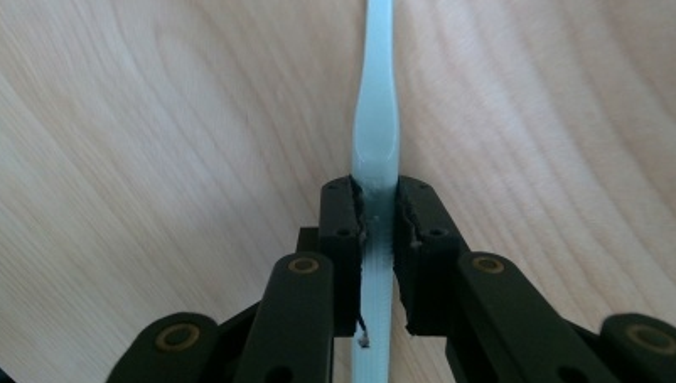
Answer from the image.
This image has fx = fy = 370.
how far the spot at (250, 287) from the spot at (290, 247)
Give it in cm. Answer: 2.1 cm
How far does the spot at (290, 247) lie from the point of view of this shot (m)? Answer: 0.115 m
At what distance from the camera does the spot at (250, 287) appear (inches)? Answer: 4.8 in
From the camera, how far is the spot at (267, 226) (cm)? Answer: 11.3 cm
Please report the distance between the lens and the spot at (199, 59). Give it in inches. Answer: 3.8 in
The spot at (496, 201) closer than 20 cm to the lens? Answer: yep
